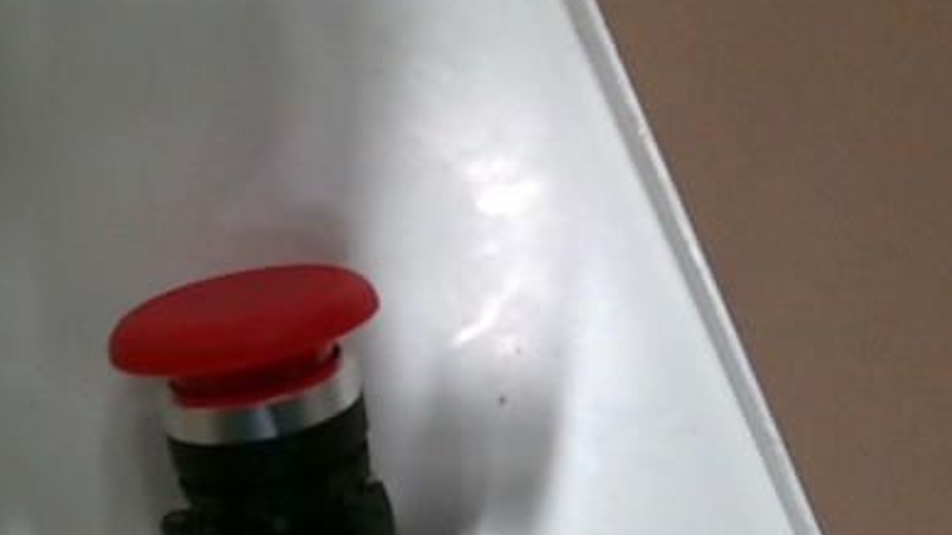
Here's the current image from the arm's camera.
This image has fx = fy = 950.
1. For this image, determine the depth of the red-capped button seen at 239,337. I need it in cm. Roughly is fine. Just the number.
13
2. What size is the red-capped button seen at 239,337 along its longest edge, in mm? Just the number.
38
